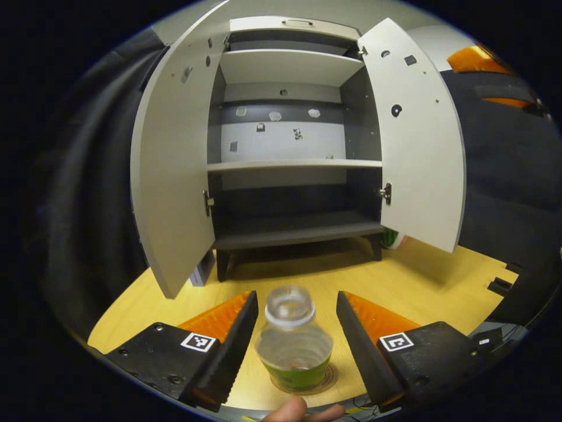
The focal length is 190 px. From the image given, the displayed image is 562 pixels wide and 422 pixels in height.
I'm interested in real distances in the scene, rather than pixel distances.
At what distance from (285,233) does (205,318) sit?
0.394 meters

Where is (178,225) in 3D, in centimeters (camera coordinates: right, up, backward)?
(-15.8, -2.4, -25.6)

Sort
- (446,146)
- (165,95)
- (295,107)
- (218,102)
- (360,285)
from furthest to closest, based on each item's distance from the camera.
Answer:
1. (295,107)
2. (218,102)
3. (360,285)
4. (446,146)
5. (165,95)

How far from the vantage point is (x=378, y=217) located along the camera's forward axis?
0.490m

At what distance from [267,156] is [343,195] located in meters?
0.334

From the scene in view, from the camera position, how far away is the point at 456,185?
222mm

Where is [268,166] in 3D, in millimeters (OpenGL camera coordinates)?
(-28, 113, -407)

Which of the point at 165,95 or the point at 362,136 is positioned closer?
the point at 165,95

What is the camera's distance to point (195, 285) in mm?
422

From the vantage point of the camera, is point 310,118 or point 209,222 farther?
point 310,118

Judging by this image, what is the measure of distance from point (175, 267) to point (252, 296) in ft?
0.517

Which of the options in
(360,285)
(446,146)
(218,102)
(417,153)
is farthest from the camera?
(218,102)

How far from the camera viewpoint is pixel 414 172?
0.332 meters

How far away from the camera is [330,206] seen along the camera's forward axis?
27.43 inches

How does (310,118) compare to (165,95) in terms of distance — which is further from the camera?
(310,118)

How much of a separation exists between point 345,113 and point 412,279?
716 mm

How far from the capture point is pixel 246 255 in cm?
59.5

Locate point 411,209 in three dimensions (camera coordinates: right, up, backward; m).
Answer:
(0.297, 0.005, -0.352)

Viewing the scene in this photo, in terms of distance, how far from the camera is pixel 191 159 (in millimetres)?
304

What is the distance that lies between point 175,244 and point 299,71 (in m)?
0.746

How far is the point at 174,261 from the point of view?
22.9 cm

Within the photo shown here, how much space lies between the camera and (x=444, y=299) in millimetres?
260

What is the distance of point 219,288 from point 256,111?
0.687 m
